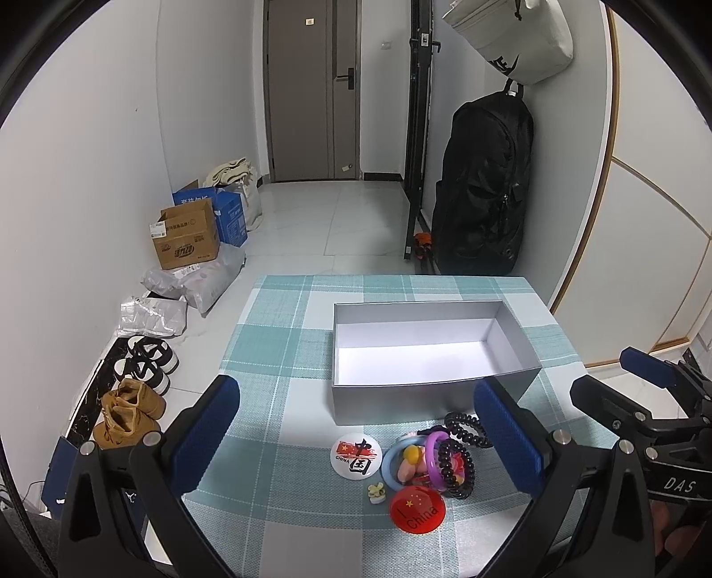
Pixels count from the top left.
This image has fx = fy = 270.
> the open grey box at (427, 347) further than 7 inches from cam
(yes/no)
yes
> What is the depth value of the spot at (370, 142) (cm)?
213.5 centimeters
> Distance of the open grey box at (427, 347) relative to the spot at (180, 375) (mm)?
799 millimeters
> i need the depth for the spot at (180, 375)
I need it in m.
0.731 meters
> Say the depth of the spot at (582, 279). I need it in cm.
40.4 centimeters
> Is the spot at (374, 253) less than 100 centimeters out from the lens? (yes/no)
no
